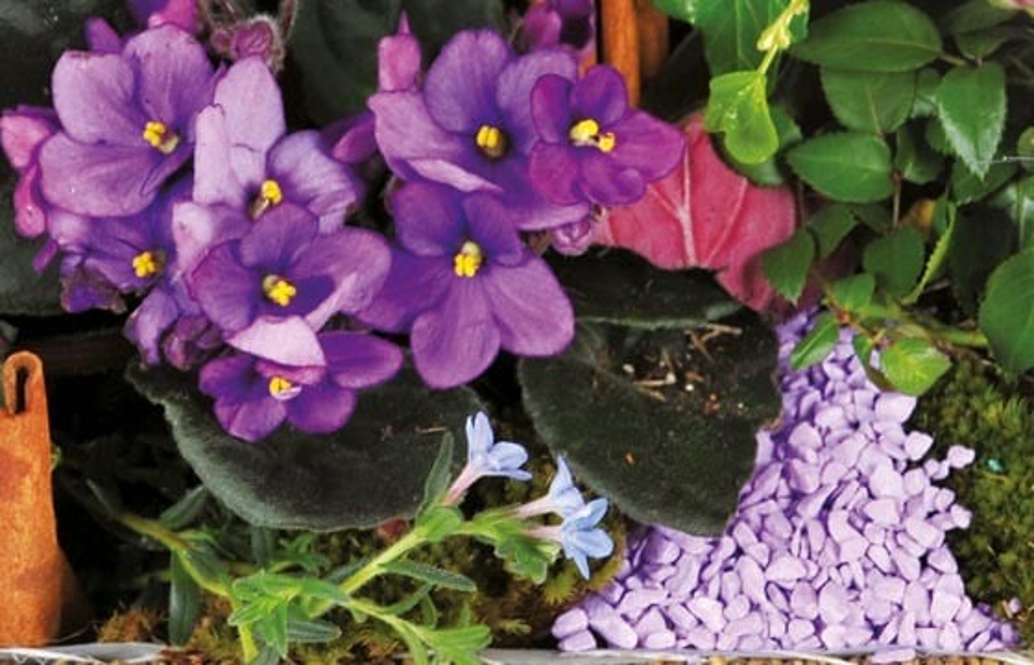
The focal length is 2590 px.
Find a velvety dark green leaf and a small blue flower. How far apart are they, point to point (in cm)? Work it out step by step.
Velvety dark green leaf: pixel (312, 460), depth ~ 49.6 cm
Small blue flower: pixel (586, 534), depth ~ 45.8 cm
Difference across the image ~ 5.3 cm
Depth difference = 49.6 - 45.8 = 3.8 cm
Total distance = sqrt(difference across the image**2 + depth difference**2) = sqrt(5.3**2 + 3.8**2) = 6.5 cm
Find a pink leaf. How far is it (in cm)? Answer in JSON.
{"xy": [706, 220], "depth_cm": 52.9}
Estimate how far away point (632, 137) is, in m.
0.474
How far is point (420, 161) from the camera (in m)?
0.459
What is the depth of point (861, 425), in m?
0.540
